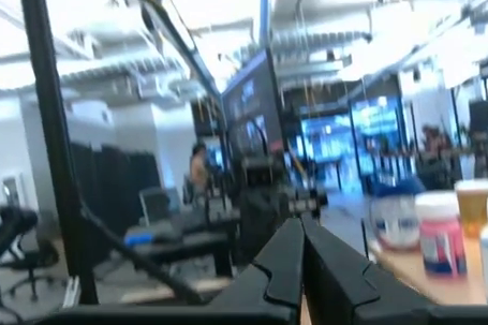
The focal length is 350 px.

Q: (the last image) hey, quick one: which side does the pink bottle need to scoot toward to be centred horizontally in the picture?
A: left
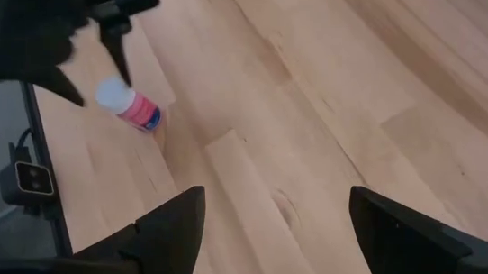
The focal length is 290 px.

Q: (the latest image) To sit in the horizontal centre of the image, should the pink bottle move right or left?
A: right
